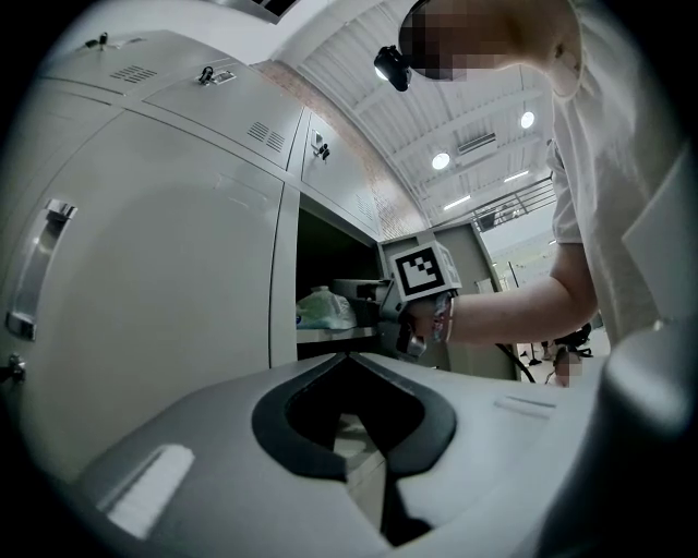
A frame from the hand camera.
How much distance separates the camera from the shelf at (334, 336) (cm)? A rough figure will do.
27 centimeters.
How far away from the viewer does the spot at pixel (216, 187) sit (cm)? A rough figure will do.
14 centimeters.
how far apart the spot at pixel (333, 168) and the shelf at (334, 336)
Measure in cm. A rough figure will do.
39 centimeters.
